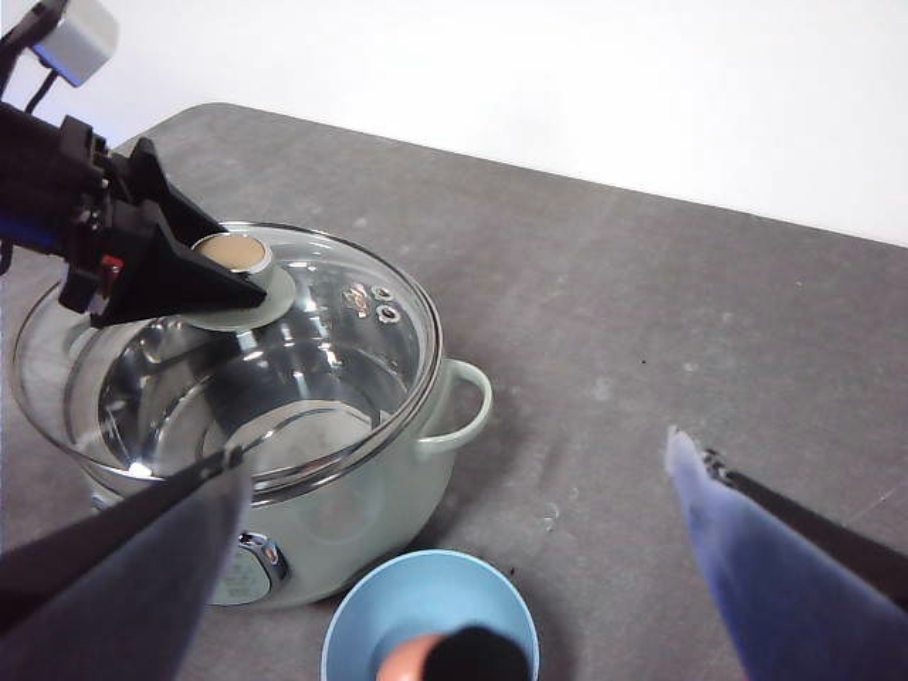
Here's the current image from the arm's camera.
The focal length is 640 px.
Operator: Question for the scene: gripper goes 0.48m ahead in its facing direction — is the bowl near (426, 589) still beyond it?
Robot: No.
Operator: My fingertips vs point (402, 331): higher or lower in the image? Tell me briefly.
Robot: The fingertips are lower in the image.
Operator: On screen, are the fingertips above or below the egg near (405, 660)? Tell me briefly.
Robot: In the picture, the fingertips are above the egg near (405, 660).
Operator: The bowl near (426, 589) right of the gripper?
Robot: No.
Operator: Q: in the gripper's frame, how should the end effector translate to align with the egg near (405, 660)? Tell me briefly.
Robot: About 0.034m to the left and 0.233m down.
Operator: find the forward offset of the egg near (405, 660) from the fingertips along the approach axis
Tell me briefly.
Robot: 0.162m from the fingertips.
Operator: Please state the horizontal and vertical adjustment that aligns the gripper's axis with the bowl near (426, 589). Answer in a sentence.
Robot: It's 0.024m to the left and 0.224m down in the gripper's frame.
